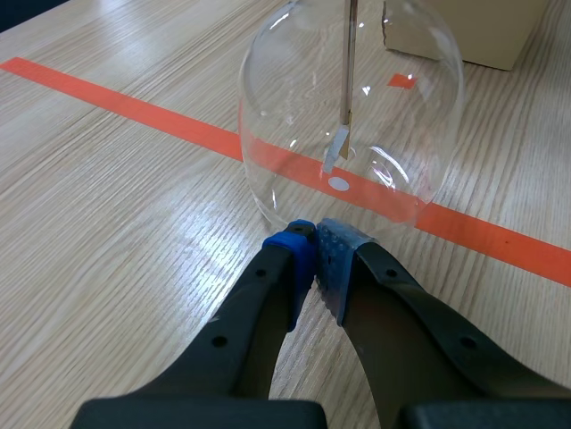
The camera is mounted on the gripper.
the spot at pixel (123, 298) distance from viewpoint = 161 mm
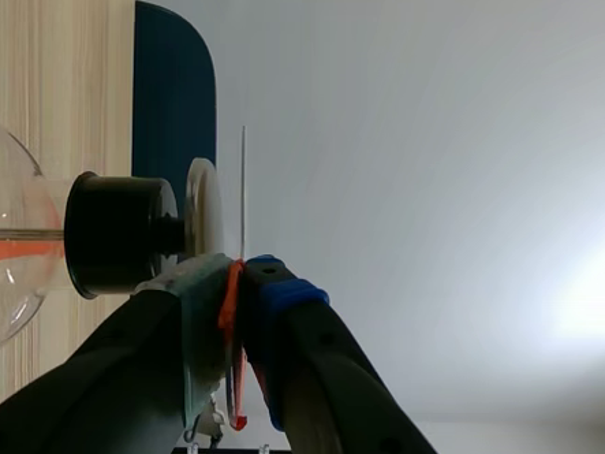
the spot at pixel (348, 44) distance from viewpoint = 1074 mm
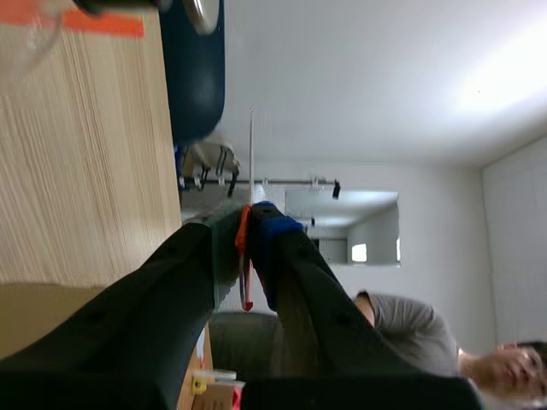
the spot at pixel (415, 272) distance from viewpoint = 2533 mm
